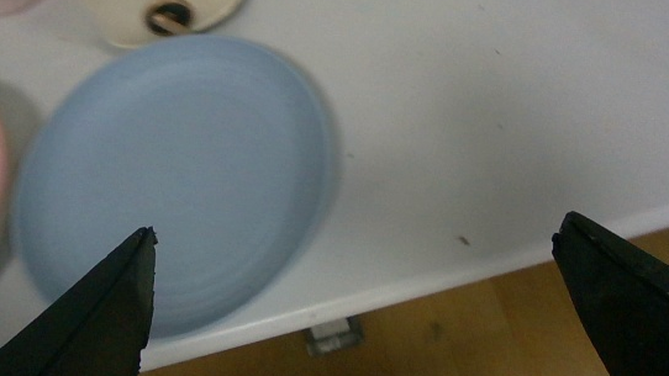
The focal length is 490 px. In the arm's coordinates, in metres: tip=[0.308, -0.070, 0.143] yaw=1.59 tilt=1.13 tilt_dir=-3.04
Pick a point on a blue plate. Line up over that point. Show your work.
Blue plate: pixel (198, 138)
Where the gripper would land: (371, 374)
Gap right in the image ≈ -0.118 m
Gap up in the image ≈ 0.160 m
Image right, in the arm's axes = (cos(yaw), sin(yaw)) = (cos(1.59), sin(1.59)) = (-0.019, 1.000)
Image up, in the arm's axes = (-sin(yaw), cos(yaw)) = (-1.000, -0.019)
Move = gap right × image right + gap up × image up = -0.118 × (-0.019, 1.000) + 0.160 × (-1.000, -0.019) = (-0.158, -0.121) m
Target = tip + move = (0.308, -0.070) + (-0.158, -0.121) = (0.150, -0.191) m
Length of the move = √((-0.158)² + (-0.121)²) = 0.199 m
Lined up before the move (within 0.02 m)? 0.199 ≥ 0.02, so no
